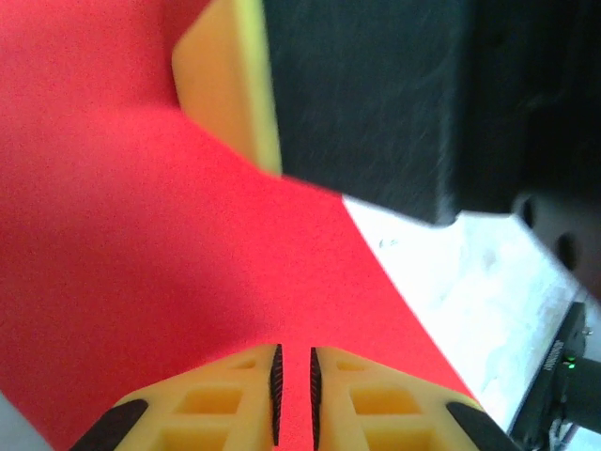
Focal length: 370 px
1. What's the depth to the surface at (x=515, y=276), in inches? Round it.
11 in.
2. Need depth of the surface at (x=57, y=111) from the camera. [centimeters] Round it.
8 cm.
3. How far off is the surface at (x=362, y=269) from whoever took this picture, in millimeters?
149 mm.
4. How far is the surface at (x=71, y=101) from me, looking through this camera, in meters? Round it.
0.08 m.
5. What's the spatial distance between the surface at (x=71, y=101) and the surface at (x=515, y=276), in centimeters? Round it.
29 cm.
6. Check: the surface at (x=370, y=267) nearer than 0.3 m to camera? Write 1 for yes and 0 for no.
1
